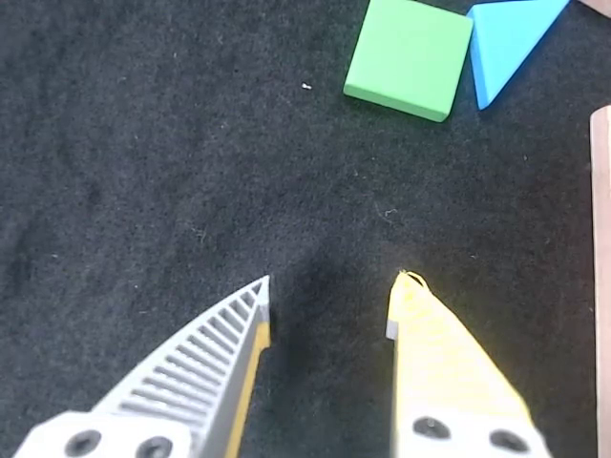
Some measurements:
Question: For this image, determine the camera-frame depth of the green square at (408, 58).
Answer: 15.0 cm

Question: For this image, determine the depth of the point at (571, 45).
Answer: 16.0 cm

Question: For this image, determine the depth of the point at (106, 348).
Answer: 14.4 cm

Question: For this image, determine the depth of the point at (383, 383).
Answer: 14.4 cm

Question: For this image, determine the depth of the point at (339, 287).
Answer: 14.8 cm

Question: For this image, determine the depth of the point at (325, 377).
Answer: 14.4 cm

